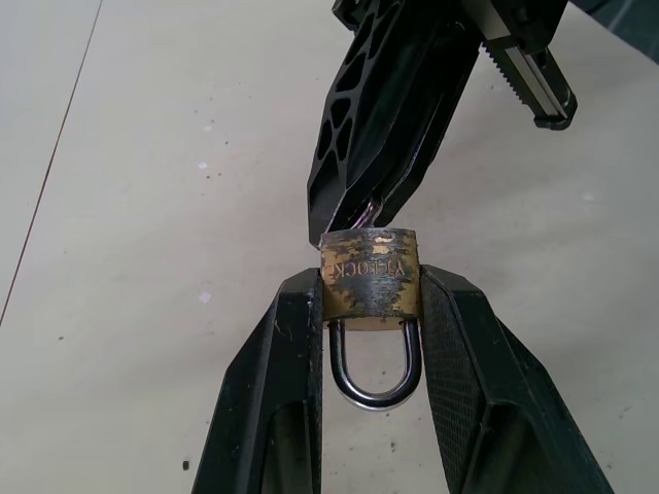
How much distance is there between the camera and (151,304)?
0.19m

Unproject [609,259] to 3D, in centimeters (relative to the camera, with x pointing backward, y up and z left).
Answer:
(-17.5, -0.5, -12.1)

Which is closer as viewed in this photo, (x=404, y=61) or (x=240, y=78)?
(x=404, y=61)

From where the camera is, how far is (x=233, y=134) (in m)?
0.25

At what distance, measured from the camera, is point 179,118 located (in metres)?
0.27

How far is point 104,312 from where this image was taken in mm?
188

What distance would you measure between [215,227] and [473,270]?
0.13 meters

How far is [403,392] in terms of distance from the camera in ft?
0.29

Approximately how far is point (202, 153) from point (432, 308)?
200 millimetres

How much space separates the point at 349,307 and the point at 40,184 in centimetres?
24.3

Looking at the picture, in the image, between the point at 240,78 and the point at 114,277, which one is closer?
the point at 114,277

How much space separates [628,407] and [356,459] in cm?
9.7

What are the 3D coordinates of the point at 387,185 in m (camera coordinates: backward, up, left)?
(-0.105, 0.016, -0.015)

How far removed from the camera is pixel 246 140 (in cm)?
24.7

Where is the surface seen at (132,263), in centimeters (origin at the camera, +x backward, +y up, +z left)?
(-20.3, -0.8, 9.8)

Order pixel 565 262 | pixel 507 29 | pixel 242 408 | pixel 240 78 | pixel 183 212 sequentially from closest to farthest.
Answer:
pixel 242 408 < pixel 507 29 < pixel 565 262 < pixel 183 212 < pixel 240 78

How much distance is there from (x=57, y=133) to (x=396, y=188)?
269 millimetres

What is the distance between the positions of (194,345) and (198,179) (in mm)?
101

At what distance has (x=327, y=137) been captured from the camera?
0.12 m

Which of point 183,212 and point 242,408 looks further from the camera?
point 183,212

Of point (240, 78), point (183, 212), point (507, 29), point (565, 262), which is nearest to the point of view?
point (507, 29)

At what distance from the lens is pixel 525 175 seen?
20.5 centimetres

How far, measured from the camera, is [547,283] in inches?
6.77
